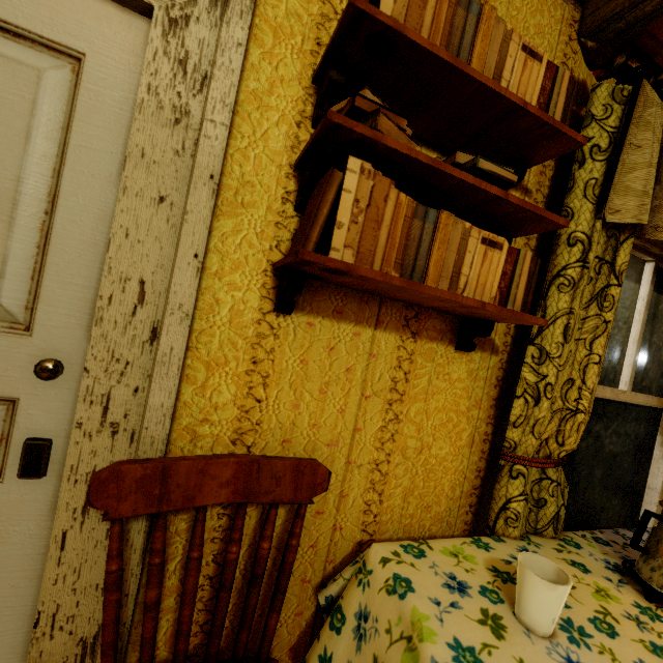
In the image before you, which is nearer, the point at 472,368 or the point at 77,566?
the point at 77,566

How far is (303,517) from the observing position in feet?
3.02

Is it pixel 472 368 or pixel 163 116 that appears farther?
pixel 472 368

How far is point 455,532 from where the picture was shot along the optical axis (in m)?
1.30

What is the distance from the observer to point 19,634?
864mm

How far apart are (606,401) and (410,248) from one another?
60.9 inches

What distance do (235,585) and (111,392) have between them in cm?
69

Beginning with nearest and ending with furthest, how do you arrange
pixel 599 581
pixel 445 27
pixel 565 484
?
pixel 445 27
pixel 599 581
pixel 565 484

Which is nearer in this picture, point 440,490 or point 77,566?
point 77,566

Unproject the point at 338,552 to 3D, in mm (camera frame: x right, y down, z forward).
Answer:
(23, 750, 1124)

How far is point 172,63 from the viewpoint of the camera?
0.83 metres

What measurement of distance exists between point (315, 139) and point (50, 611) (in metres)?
1.35

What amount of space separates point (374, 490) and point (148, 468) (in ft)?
2.43

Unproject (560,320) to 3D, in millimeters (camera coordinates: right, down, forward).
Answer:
(813, -39, 1174)

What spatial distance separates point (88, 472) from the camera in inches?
33.2

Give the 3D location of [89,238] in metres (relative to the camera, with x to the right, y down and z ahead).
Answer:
(-0.62, -0.24, 0.85)

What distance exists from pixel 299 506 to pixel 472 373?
31.0 inches

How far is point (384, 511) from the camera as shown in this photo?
118 cm

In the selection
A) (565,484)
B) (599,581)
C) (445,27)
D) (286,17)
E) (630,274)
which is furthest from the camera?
(630,274)

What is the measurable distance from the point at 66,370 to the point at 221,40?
916mm

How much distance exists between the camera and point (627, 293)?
1.66 meters

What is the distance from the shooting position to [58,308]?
0.84m

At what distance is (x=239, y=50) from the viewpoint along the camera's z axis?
0.84 metres
